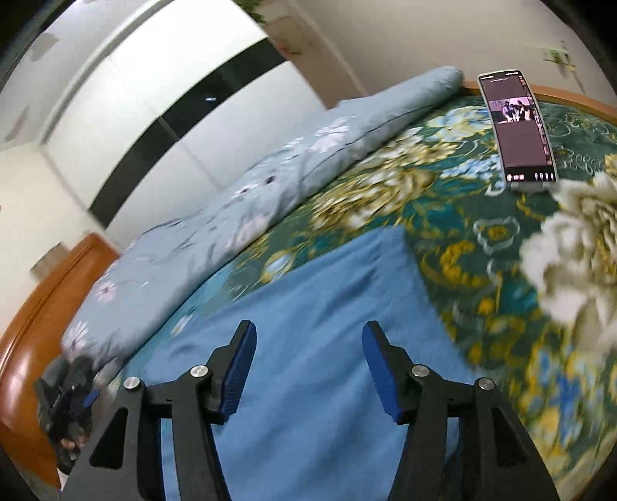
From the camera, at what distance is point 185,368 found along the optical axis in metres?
0.371

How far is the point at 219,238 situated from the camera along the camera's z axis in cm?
58.7

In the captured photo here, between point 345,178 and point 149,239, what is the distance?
1.397m

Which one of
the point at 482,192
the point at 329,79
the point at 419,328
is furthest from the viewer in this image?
the point at 329,79

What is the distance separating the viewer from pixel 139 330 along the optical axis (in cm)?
60.5

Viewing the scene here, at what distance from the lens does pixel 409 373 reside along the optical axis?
74mm

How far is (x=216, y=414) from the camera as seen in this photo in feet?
0.201

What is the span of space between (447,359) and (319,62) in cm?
357.2

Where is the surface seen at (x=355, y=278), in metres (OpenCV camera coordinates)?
(0.047, 0.013, 0.232)

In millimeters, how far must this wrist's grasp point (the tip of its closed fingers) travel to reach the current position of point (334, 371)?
78

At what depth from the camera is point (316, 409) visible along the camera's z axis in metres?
0.169

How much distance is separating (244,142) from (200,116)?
42.2 centimetres

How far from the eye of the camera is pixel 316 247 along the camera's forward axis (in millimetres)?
366

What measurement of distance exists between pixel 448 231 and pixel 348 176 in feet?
0.997

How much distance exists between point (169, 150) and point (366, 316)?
1909mm

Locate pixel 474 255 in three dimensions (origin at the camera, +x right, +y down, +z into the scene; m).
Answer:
(0.158, -0.009, 0.185)

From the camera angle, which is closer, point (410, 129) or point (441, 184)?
point (441, 184)

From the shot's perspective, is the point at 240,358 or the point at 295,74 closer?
the point at 240,358

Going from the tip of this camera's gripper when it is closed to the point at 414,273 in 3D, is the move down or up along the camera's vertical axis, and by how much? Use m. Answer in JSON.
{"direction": "up", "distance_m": 0.029}

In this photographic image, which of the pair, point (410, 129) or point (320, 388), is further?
point (410, 129)

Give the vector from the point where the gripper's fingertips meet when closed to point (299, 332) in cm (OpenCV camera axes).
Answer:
(-1.0, 3.4, 11.3)

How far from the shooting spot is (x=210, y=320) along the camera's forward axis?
42.8 cm

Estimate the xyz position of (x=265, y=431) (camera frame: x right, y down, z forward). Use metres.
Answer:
(-0.038, 0.151, 0.174)

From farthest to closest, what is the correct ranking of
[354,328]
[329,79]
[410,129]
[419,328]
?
[329,79] > [410,129] > [354,328] > [419,328]

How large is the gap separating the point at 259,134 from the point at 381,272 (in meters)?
1.729

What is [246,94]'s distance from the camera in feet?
4.538

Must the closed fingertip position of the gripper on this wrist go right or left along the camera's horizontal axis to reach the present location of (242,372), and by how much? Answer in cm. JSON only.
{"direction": "left", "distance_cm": 2.8}
